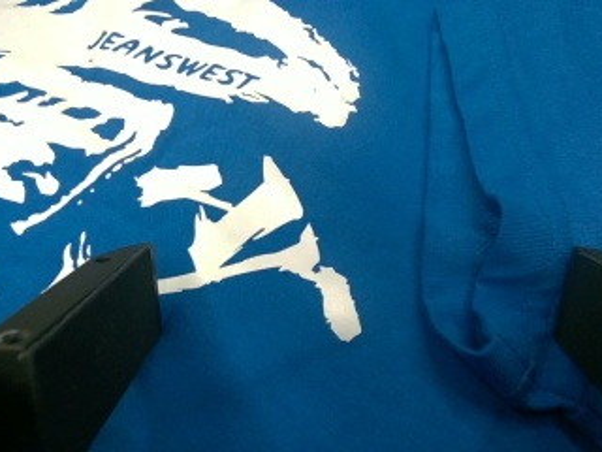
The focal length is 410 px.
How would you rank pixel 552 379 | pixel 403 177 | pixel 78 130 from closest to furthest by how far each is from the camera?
pixel 552 379 → pixel 403 177 → pixel 78 130

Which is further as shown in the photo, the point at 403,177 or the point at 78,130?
the point at 78,130

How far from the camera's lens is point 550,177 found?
0.310 ft

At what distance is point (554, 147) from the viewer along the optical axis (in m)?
0.099

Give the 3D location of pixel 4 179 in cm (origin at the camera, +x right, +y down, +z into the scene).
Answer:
(-8.2, -1.3, 11.6)

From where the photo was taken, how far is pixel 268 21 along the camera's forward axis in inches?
5.37

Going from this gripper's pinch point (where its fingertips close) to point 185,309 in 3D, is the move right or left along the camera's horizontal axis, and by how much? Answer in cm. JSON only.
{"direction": "left", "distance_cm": 3.7}

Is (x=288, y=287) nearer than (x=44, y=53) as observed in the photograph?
Yes

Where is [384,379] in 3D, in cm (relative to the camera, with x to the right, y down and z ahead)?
(1.6, 3.0, 7.9)

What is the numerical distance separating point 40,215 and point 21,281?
0.022 m

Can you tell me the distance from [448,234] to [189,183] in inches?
2.51

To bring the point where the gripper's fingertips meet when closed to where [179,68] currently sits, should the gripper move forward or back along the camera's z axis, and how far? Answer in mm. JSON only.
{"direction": "forward", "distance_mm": 19}

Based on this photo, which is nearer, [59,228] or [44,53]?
[59,228]

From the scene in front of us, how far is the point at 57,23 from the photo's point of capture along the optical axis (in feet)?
0.461

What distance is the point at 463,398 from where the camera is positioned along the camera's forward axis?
0.076 meters

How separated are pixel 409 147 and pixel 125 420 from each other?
86 mm

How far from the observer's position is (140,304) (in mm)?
76

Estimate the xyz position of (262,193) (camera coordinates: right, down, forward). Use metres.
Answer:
(-0.009, -0.008, 0.097)

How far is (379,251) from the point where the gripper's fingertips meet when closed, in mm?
23

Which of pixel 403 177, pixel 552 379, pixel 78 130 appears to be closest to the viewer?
pixel 552 379

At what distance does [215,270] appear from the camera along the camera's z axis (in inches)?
3.51

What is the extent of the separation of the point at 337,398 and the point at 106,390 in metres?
0.040

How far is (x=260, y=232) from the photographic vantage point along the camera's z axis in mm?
93

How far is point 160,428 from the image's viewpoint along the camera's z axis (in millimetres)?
77

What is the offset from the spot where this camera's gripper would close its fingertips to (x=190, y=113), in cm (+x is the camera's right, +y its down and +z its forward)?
(-4.5, -4.0, 1.0)

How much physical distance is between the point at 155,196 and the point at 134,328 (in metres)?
0.042

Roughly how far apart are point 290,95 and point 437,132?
0.040 metres
